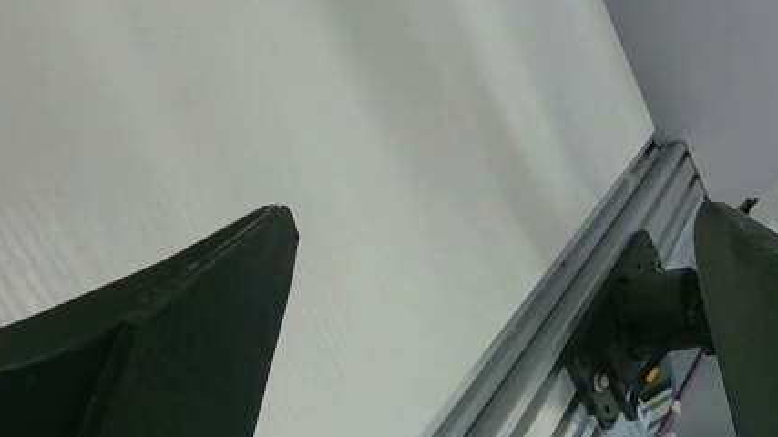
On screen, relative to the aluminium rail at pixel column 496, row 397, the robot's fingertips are higher.
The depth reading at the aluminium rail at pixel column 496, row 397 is 44 cm.
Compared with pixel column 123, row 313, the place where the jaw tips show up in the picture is higher.
